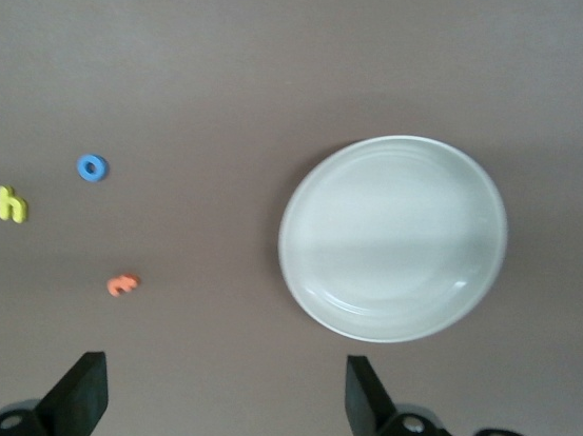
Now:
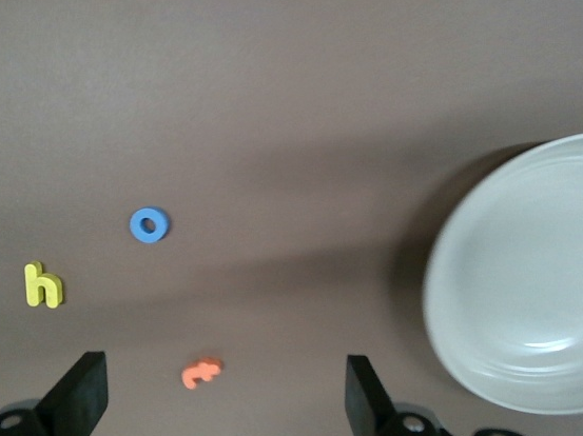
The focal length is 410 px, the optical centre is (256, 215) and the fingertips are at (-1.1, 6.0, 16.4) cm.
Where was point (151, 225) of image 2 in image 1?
[93, 168]
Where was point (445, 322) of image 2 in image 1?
[294, 262]
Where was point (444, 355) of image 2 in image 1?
[292, 287]
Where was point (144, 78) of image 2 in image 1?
[95, 60]
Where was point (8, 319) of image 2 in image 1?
out of view
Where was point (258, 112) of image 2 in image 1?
[176, 93]
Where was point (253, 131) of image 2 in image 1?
[171, 106]
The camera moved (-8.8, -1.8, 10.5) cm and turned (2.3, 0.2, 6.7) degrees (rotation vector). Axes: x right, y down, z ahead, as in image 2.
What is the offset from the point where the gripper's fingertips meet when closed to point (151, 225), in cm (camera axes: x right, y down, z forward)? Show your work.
Match in image 1: (93, 168)
Lens distortion: small
Without the rotation = (93, 168) rotated by (-2.3, -0.2, -6.7) degrees = (88, 204)
Shift in x = 88 - 151 = -63 px
Pixels from centre = 88 - 256 = -168 px
Depth = (focal length * move right - pixels from centre * move ahead) / shift = (410 * (-8.8) - (-168) * 10.5) / (-63) = (-3608 - (-1764)) / (-63) = -1844 / (-63) = 29.3 cm
Right of the camera = (x - centre x) * depth / focal length = (151 - 256) * 29.3 / 410 = -7.5 cm
Down from the camera = (y - centre y) * depth / focal length = (225 - 215) * 29.3 / 410 = 0.7 cm
Offset = (right, down, depth) - fingertips = (-7.5, 0.7, 29.3) - (-1.1, 6.0, 16.4) = (-6.4, -5.3, 12.9) cm
If I closed now, would that point be between the fingertips? no
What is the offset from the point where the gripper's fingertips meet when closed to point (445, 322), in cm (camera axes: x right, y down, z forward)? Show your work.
Match in image 1: (294, 262)
Lens distortion: small
Without the rotation = (294, 262) rotated by (-2.3, -0.2, -6.7) degrees = (299, 274)
Shift in x = 299 - 445 = -146 px
Pixels from centre = 299 - 256 = 43 px
Depth = (focal length * move right - pixels from centre * move ahead) / shift = (410 * (-8.8) - 43 * 10.5) / (-146) = (-3608 - 451.5) / (-146) = -4059.5 / (-146) = 27.8 cm
Right of the camera ~ 12.9 cm
Down from the camera ~ 7.4 cm
Offset = (right, down, depth) - fingertips = (12.9, 7.4, 27.8) - (-1.1, 6.0, 16.4) = (14.0, 1.4, 11.4) cm
If I closed now, would that point be between the fingertips? no
